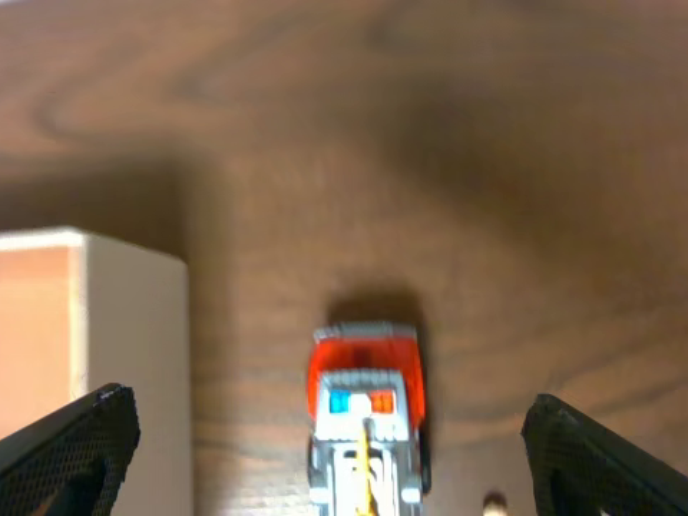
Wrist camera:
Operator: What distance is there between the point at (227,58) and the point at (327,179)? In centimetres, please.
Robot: 11.3
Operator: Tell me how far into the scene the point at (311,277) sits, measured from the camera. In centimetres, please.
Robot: 28.2
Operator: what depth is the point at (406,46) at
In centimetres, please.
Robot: 29.8
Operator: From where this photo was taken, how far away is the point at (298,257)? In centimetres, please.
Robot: 28.4
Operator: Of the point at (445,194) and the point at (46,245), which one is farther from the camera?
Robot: point at (445,194)
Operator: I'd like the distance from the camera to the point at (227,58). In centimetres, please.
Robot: 31.1
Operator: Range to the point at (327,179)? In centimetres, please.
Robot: 29.0
